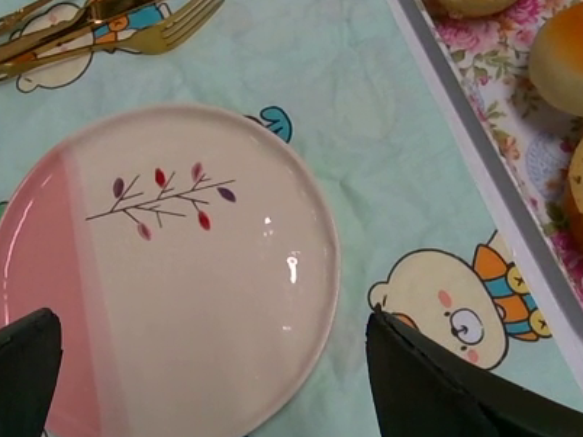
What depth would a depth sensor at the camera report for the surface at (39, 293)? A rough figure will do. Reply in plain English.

In this image, the depth of the surface at (39, 293) is roughly 323 millimeters.

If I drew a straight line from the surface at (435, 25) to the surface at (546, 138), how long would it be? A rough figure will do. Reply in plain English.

The direct distance between the surface at (435, 25) and the surface at (546, 138) works out to 97 millimeters.

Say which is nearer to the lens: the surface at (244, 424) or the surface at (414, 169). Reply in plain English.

Of the surface at (244, 424) and the surface at (414, 169), the shallower in depth is the surface at (244, 424).

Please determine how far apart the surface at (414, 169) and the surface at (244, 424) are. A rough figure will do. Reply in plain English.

The distance from the surface at (414, 169) to the surface at (244, 424) is 173 millimeters.

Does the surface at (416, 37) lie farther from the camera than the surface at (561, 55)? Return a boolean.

true

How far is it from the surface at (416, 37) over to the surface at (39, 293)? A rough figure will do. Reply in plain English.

From the surface at (416, 37) to the surface at (39, 293) it is 279 millimeters.

